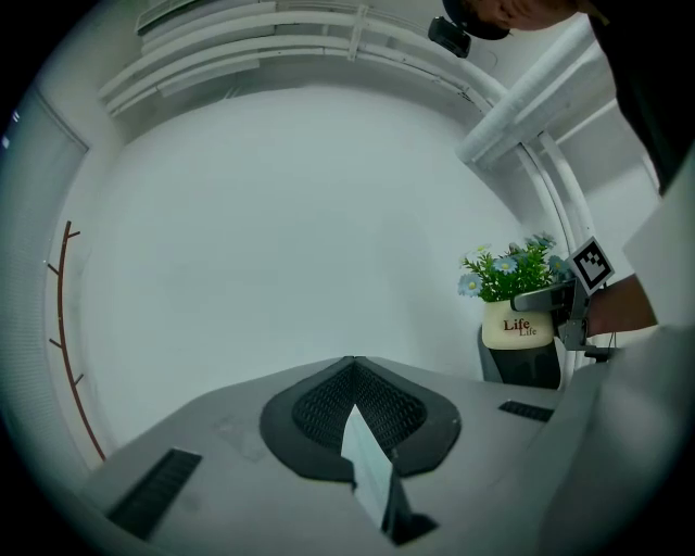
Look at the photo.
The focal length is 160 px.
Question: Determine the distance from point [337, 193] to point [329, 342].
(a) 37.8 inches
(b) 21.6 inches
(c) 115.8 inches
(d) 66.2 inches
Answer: b

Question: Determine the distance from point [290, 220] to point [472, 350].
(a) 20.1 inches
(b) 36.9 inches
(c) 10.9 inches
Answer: b

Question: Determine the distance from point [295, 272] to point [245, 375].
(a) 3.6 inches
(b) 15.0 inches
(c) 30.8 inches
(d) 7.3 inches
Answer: b

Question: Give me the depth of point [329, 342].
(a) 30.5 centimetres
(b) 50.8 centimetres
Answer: b

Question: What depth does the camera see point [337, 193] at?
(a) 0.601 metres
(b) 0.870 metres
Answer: a

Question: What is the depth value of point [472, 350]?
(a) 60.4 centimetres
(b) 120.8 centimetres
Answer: a

